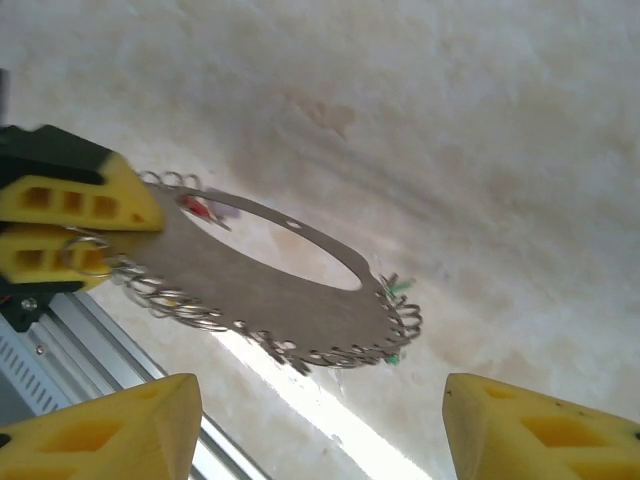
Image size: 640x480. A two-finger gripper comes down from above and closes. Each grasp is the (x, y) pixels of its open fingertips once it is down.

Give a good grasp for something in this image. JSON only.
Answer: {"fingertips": [[246, 357], [276, 257]]}

